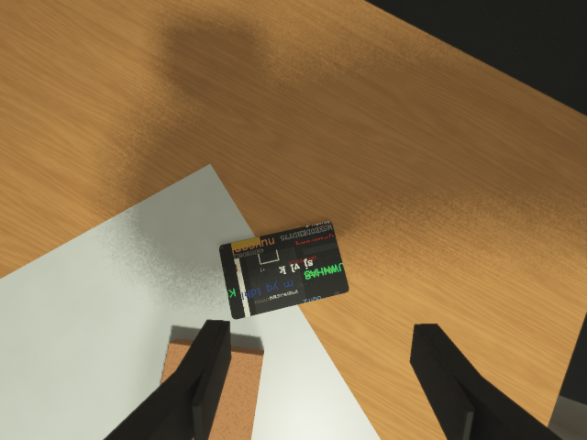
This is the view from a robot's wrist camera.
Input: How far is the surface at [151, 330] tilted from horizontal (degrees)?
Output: 0°
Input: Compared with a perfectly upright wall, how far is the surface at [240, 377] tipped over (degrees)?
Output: 90°
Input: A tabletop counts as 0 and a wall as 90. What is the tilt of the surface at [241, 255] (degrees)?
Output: 0°
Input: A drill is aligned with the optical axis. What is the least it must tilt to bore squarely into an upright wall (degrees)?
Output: 77°
